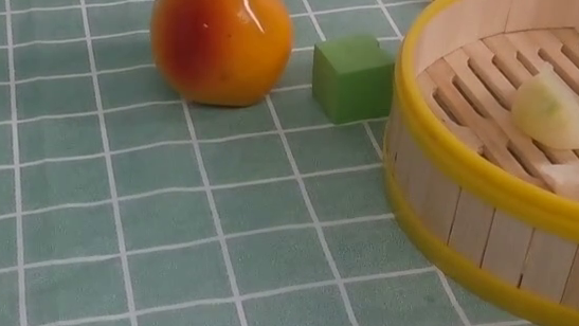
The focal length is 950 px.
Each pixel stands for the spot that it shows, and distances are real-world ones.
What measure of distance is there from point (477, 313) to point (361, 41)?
18.3cm

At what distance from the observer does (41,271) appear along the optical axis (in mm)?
448

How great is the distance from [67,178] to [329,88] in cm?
15.3

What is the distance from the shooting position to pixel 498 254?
16.70 inches

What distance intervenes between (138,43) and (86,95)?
65mm

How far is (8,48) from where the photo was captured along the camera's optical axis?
1.990 ft

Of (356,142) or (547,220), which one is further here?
(356,142)

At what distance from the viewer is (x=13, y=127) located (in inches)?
21.19

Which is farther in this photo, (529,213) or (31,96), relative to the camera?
(31,96)

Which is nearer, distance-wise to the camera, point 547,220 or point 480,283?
point 547,220

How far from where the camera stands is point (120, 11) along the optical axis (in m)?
0.64

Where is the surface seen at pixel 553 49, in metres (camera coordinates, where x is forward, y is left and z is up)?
(0.549, -0.146, 0.063)

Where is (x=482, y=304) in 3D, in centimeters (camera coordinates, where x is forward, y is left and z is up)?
(44.0, -8.8, -6.5)

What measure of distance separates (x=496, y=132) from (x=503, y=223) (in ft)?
0.28

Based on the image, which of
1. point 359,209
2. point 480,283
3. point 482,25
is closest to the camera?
point 480,283

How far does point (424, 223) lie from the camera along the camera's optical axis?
17.92 inches

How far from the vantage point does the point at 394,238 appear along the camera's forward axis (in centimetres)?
47.3

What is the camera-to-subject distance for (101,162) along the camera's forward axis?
1.689 feet

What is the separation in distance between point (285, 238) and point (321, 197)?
3.7 cm

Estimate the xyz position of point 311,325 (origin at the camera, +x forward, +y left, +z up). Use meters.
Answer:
(0.428, -0.010, -0.073)

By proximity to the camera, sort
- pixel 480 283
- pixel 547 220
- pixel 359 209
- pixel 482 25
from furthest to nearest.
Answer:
pixel 482 25 > pixel 359 209 > pixel 480 283 > pixel 547 220

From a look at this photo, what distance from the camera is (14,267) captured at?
450 mm

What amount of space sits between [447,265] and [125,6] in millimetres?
311
